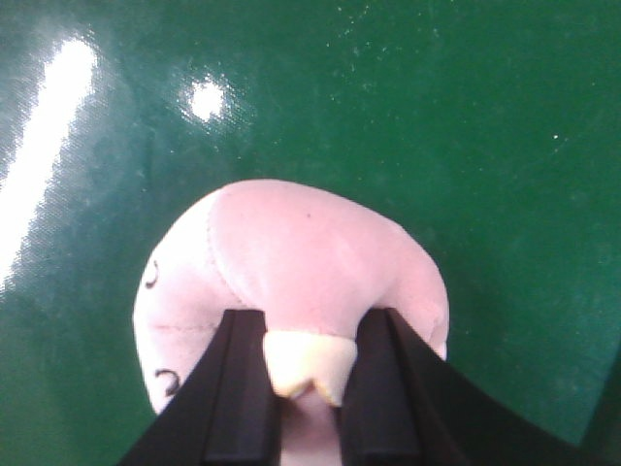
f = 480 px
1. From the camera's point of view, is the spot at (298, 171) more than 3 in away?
Yes
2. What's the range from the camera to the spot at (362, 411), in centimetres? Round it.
8 cm
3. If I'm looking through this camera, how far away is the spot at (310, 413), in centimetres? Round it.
10 cm
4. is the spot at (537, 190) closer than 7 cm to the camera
No
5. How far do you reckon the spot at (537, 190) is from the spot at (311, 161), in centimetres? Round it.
8 cm
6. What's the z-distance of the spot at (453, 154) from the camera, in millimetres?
170 mm
